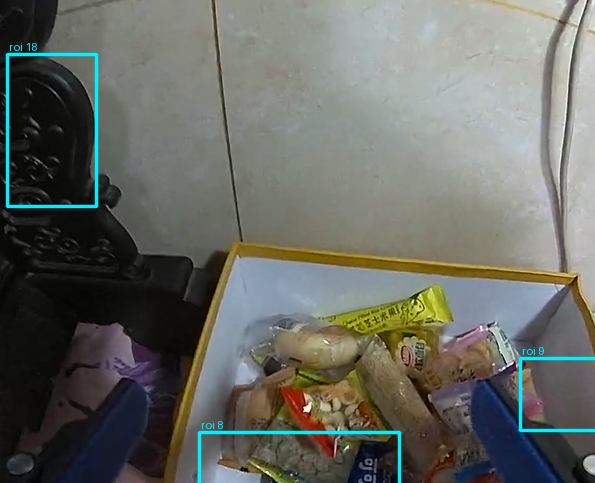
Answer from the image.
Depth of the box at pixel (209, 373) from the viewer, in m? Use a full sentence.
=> The box at pixel (209, 373) lies at roughly 0.289 meters from the camera.
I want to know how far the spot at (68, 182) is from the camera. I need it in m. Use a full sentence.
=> The z-distance from the camera to the spot at (68, 182) is 0.250 meters.
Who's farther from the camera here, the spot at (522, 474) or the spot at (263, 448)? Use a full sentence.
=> When the spot at (522, 474) and the spot at (263, 448) are compared by camera distance, the farther is the spot at (263, 448).
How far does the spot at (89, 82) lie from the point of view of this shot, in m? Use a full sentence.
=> The spot at (89, 82) is at a depth of 0.280 meters.
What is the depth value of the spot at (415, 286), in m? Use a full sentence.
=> From the viewpoint of this photo, the spot at (415, 286) is 0.344 meters away.
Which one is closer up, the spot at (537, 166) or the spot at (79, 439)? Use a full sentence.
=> From the camera's viewpoint, the closer of the spot at (537, 166) and the spot at (79, 439) is the spot at (79, 439).
